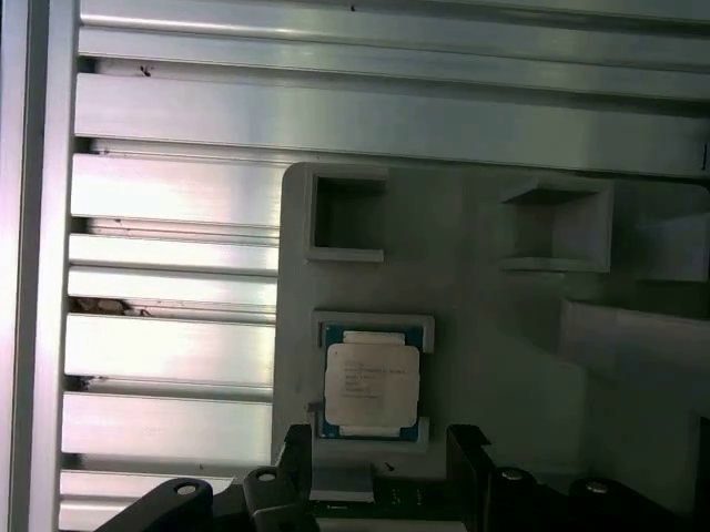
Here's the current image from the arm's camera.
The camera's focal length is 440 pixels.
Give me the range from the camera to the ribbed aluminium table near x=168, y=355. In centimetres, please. Roughly 22.0 cm.
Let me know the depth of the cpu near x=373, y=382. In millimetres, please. I'd estimate 201 mm.
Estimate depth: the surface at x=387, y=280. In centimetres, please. 21.4 cm.
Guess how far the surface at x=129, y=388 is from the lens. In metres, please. Approximately 0.221 m.
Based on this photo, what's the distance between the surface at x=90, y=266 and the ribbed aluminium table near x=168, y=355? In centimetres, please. 5.9 cm
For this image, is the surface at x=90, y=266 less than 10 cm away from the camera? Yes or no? No
